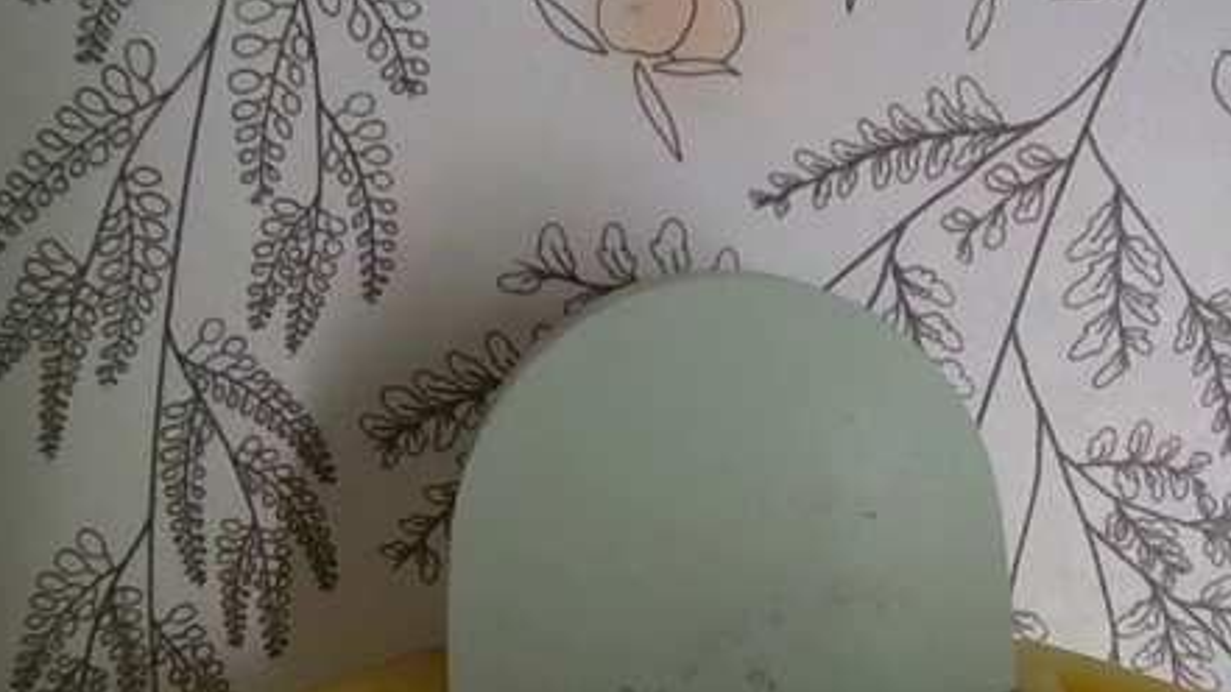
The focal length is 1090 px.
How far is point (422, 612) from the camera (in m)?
0.097
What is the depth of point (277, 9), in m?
0.095
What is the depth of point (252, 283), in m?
0.094
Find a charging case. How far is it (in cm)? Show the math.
Position in the image: (727, 548)
Edge pixels: (448, 619), (1011, 619)
Apparent span = 1011 - 448 = 563 px
Real span: about 3.9 cm
Depth = focal length * real span / apparent span = 1090 * 3.9 / 563 = 7.6 cm
